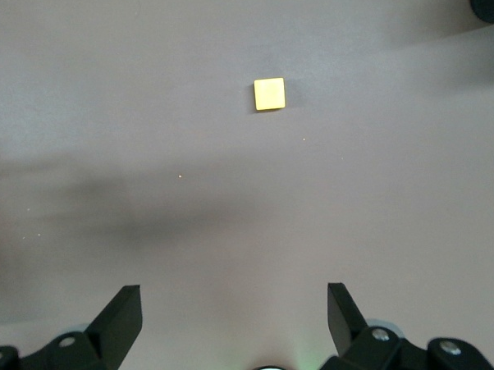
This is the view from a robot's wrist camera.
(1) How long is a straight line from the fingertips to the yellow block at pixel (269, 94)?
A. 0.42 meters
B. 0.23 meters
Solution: A. 0.42 meters
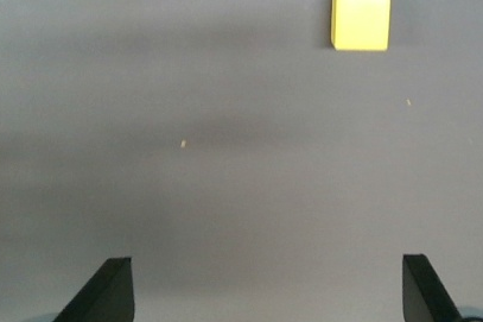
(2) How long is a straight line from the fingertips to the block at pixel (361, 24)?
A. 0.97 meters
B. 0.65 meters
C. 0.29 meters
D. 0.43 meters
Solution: C. 0.29 meters
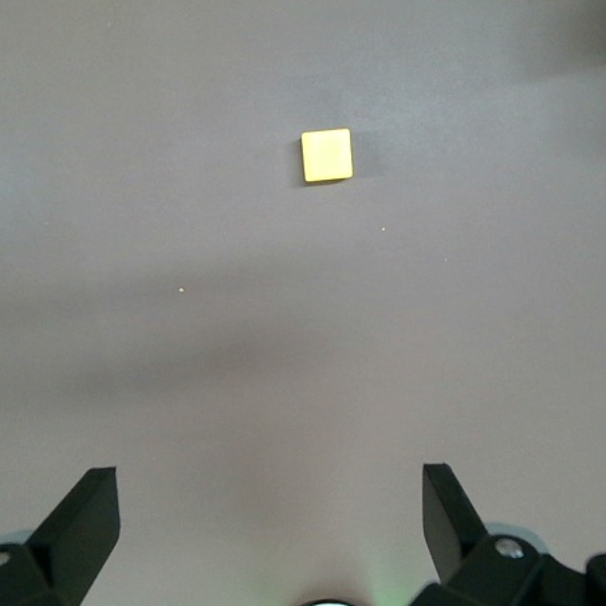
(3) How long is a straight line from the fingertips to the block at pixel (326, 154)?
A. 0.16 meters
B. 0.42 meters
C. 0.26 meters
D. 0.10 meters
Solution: B. 0.42 meters
